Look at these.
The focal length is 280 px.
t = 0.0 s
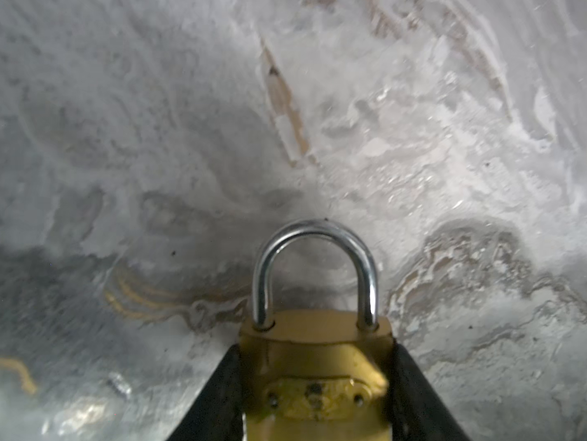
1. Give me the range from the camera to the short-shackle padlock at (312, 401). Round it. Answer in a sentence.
The scene depth at the short-shackle padlock at (312, 401) is 8 cm.
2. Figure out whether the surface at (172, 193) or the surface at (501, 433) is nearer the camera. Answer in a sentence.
Out of the surface at (501, 433) and the surface at (172, 193), closest to the camera is the surface at (172, 193).
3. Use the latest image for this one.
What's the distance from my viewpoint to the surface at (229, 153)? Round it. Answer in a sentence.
The depth of the surface at (229, 153) is 11 cm.
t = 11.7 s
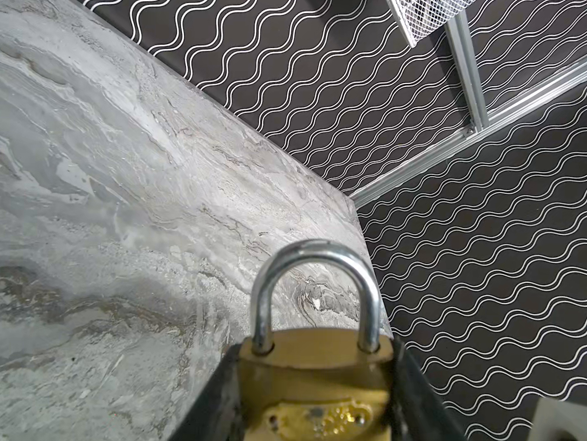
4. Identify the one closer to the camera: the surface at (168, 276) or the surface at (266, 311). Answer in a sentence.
Looking at the surface at (168, 276) and the surface at (266, 311), the camera sits closer to the surface at (266, 311).
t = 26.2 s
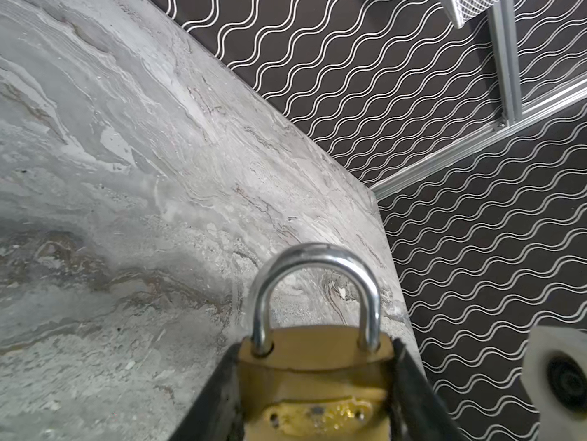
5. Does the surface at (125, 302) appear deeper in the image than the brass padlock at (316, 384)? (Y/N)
Y
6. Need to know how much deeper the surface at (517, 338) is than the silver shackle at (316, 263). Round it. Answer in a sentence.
How much farther the surface at (517, 338) is than the silver shackle at (316, 263) from the camera: 47 cm.
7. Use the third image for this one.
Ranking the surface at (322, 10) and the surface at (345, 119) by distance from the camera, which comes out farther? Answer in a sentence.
Of the surface at (322, 10) and the surface at (345, 119), the one with the larger depth is the surface at (345, 119).
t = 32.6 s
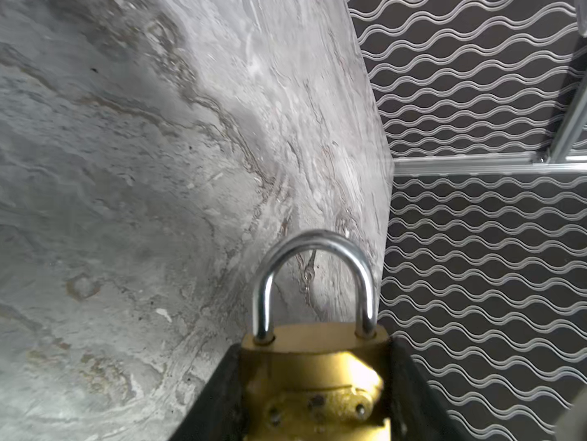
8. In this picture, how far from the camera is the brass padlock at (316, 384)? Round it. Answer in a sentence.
The brass padlock at (316, 384) lies at roughly 8 cm from the camera.
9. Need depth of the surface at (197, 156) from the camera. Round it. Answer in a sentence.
The depth of the surface at (197, 156) is 20 cm.
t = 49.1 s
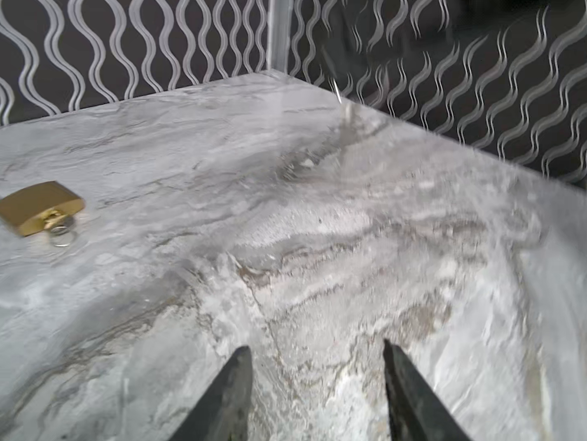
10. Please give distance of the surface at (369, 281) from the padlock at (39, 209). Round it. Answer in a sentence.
The distance of the surface at (369, 281) from the padlock at (39, 209) is about 29 cm.
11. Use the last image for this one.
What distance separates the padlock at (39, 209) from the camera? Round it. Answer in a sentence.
Measured from the camera, the padlock at (39, 209) is 26 cm away.
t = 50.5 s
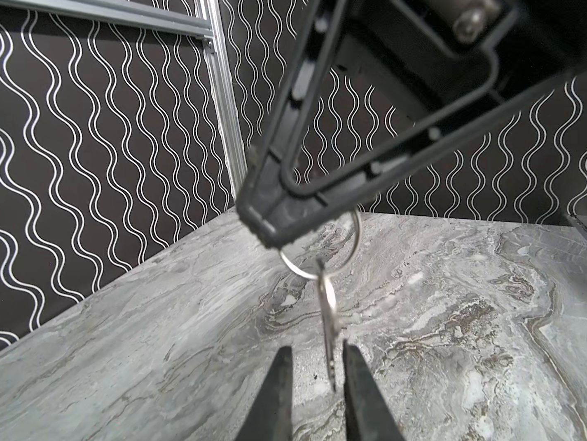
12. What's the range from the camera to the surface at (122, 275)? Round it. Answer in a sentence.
The scene depth at the surface at (122, 275) is 55 cm.
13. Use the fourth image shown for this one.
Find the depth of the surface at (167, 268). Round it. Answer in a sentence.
The distance between the lens and the surface at (167, 268) is 19 cm.
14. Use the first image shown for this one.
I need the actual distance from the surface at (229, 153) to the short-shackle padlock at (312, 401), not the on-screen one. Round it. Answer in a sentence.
The straight-line distance between the surface at (229, 153) and the short-shackle padlock at (312, 401) is 9 cm.
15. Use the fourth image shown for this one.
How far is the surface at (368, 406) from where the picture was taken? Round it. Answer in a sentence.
The scene depth at the surface at (368, 406) is 8 cm.
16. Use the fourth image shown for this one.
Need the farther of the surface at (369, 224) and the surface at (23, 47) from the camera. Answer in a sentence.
Of the two, the surface at (369, 224) and the surface at (23, 47), the farther is the surface at (369, 224).
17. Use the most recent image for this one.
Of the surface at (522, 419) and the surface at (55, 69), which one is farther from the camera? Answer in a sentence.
From the camera's viewpoint, the farther of the surface at (55, 69) and the surface at (522, 419) is the surface at (55, 69).
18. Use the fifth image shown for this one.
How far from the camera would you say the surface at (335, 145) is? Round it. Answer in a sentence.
The range from the camera to the surface at (335, 145) is 45 cm.
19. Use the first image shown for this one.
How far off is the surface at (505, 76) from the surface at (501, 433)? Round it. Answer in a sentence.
Measured in 3D, the distance from the surface at (501, 433) to the surface at (505, 76) is 21 cm.
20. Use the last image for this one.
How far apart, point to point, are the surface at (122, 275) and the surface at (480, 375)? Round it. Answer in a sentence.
The Euclidean distance from the surface at (122, 275) to the surface at (480, 375) measures 57 cm.
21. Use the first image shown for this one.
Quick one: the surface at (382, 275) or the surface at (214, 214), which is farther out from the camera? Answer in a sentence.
Of the surface at (214, 214) and the surface at (382, 275), the more remote from the camera is the surface at (382, 275).
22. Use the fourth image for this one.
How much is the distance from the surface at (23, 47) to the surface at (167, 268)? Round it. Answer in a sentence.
The direct distance between the surface at (23, 47) and the surface at (167, 268) works out to 12 cm.
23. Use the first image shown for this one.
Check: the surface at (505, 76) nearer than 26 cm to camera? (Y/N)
Y
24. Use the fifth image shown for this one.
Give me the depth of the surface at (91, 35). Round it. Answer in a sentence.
In camera coordinates, the surface at (91, 35) has a depth of 43 cm.
